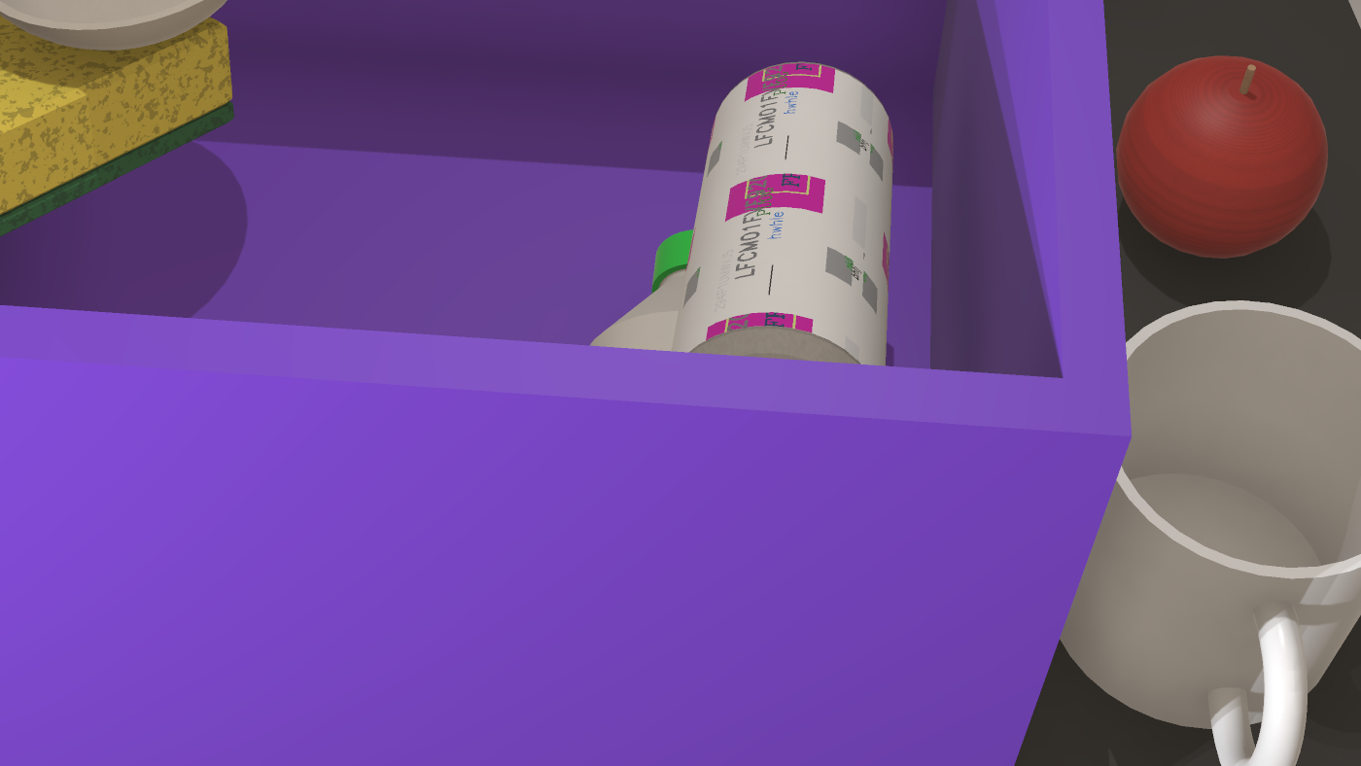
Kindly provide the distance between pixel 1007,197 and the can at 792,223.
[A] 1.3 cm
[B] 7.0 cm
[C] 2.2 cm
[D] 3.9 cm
B
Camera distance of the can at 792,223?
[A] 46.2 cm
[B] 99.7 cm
A
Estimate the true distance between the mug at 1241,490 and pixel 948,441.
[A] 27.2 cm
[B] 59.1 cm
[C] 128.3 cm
A
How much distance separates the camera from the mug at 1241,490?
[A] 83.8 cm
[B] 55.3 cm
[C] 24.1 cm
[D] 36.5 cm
B
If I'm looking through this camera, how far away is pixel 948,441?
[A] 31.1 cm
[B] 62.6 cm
A
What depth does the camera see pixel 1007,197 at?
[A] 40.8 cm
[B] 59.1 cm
A
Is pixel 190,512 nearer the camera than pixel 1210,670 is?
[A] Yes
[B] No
A
